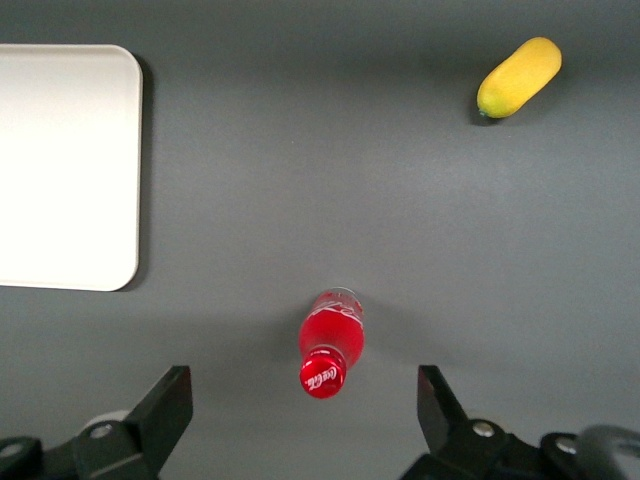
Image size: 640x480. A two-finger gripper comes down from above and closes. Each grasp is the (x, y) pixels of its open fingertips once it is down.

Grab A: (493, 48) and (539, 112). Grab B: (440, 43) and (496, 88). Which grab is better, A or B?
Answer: A

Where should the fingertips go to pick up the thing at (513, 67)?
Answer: [[489, 60], [533, 108]]

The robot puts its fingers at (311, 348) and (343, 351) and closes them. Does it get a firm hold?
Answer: No

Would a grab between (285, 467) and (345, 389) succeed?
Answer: No

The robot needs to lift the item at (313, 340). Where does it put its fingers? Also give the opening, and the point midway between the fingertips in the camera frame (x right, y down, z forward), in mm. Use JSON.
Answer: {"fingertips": [[291, 342], [363, 357]], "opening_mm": 48, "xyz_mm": [2, 72, 251]}

